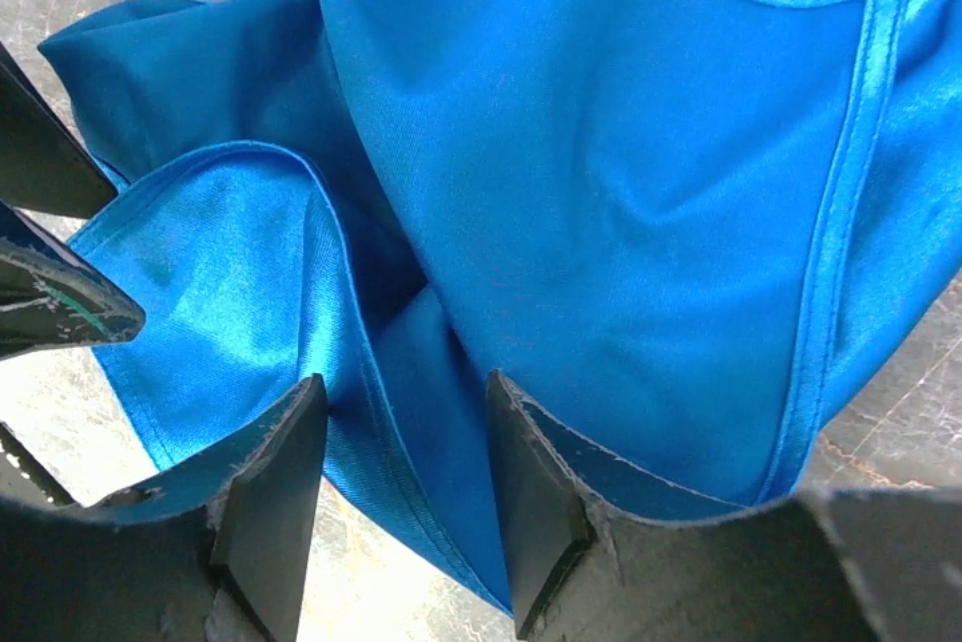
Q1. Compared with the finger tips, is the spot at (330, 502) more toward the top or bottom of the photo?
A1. The spot at (330, 502) is closer to the bottom edge than the finger tips.

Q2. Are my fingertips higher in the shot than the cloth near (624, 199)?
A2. No.

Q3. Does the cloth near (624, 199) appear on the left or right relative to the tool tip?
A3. My answer: right.

